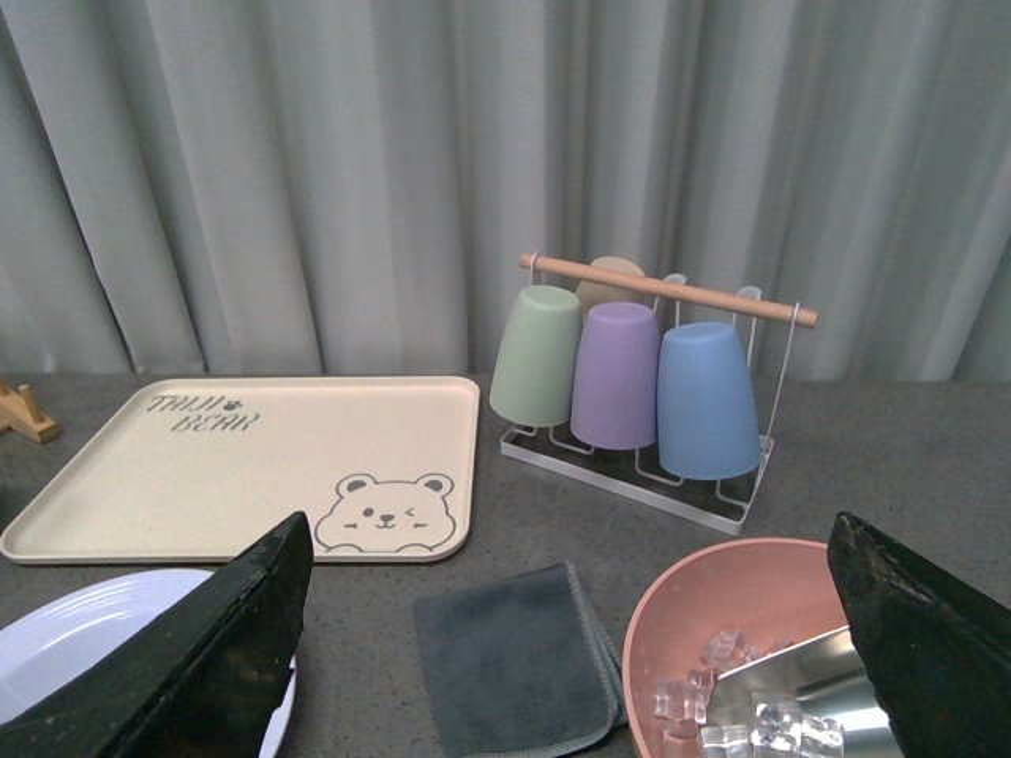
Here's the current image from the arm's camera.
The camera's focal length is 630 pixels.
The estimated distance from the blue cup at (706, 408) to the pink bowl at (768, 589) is 13.8 centimeters.
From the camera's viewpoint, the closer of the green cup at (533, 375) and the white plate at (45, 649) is the white plate.
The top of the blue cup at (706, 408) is 16.6 centimeters above the tabletop.
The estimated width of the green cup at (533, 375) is 7.0 centimeters.
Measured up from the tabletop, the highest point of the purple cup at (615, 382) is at 16.8 centimeters.
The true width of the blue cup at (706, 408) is 7.1 centimeters.
